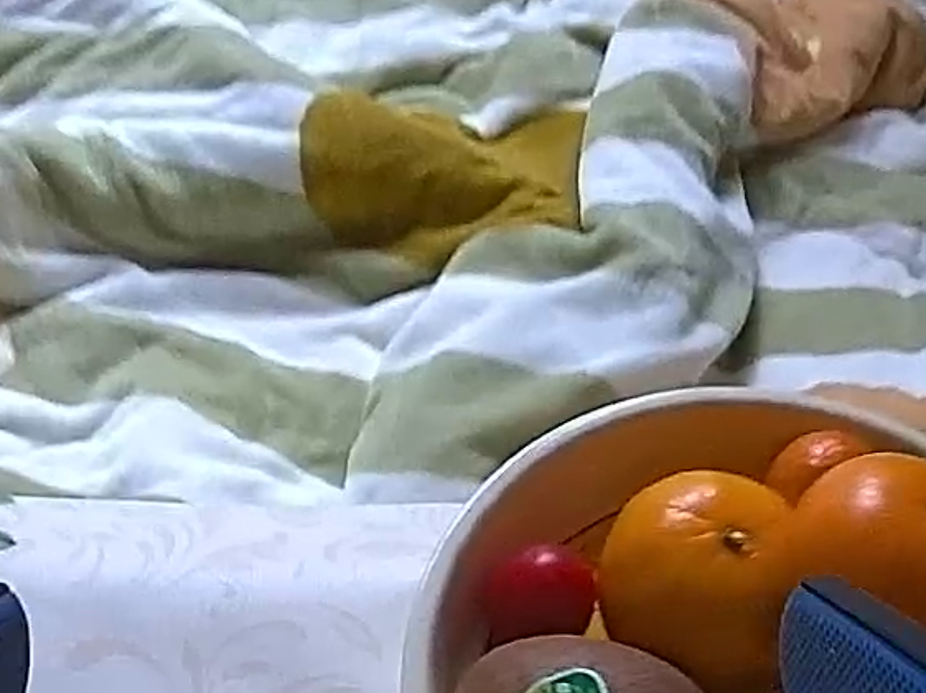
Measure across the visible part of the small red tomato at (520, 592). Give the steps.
Physical span ≈ 3.0 cm
Opposite edges: (478, 598), (597, 584)
Span in the image = √((597 - 478)² + (598 - 584)²) = 120 px
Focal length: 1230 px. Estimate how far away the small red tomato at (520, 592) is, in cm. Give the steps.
Distance = focal length × physical span / span in the image = 1230 × 3.0 / 120 = 30.8 cm
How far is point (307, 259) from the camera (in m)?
0.696
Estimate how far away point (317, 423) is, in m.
0.608
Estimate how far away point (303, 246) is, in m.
0.695
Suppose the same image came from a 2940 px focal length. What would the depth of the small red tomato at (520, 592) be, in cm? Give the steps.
Distance = focal length × physical span / span in the image = 2940 × 3.0 / 120 = 73.5 cm
